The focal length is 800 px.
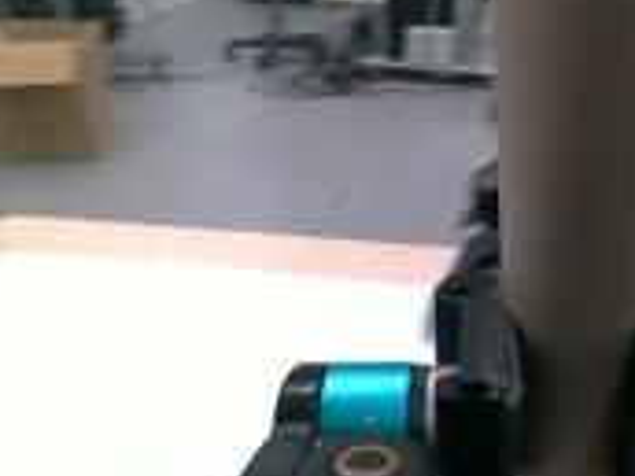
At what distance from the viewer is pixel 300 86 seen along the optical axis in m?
3.607

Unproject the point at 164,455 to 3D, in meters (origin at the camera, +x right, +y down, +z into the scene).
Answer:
(-0.076, 0.112, 0.426)

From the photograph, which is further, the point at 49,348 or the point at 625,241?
the point at 49,348

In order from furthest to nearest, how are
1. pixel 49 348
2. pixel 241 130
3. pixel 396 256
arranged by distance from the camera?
1. pixel 241 130
2. pixel 396 256
3. pixel 49 348

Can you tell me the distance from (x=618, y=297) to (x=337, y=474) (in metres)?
0.035

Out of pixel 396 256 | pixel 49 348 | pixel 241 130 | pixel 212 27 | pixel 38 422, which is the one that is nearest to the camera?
pixel 38 422

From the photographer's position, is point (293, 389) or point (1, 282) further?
point (1, 282)

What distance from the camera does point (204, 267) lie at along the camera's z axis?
61.5 centimetres

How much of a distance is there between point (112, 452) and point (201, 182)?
7.143ft

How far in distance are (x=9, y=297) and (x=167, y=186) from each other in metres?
1.973

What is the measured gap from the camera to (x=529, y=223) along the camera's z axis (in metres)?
0.079

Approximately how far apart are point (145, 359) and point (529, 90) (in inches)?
18.25

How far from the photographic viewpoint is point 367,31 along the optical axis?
12.593ft

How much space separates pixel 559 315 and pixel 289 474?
3.2 centimetres

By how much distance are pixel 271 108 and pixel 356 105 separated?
335mm

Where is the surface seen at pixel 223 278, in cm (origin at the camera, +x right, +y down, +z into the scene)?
(-6.5, 3.0, 60.0)

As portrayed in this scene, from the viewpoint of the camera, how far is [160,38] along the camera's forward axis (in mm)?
4496

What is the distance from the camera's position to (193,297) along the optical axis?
577mm

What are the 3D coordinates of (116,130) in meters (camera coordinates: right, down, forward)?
(-0.688, -0.371, 3.059)

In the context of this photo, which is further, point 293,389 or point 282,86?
point 282,86

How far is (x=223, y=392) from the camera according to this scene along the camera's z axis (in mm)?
471

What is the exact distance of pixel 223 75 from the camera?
379.3cm

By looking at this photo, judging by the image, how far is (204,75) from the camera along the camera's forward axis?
3795 millimetres
